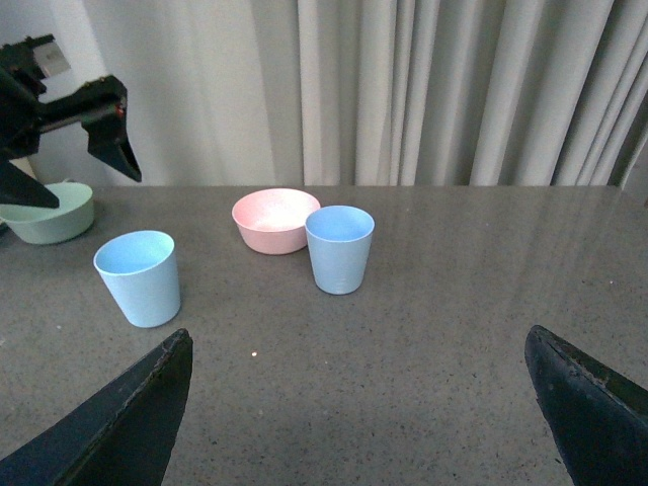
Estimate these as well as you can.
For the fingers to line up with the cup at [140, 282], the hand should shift 18.6 centimetres to the left.
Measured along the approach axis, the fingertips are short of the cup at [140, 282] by 24.2 centimetres.
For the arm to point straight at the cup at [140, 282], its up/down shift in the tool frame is 15.4 centimetres down.
